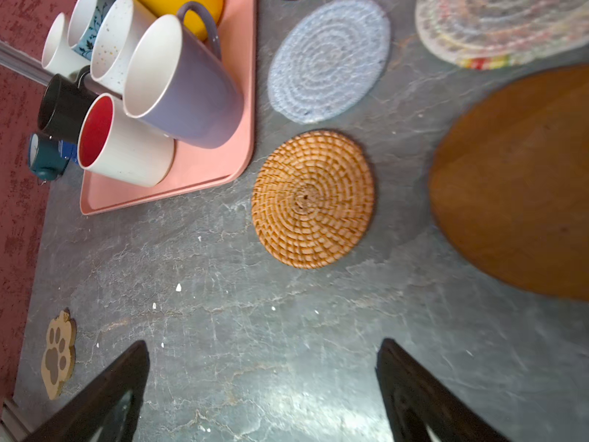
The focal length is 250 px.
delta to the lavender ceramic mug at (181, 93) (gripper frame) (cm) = 6 to the left, 8 up and 16 forward
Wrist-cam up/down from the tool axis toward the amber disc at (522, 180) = up
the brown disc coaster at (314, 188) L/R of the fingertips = right
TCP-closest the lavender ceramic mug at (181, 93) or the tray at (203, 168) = lavender ceramic mug
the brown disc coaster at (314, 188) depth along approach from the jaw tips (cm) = 13
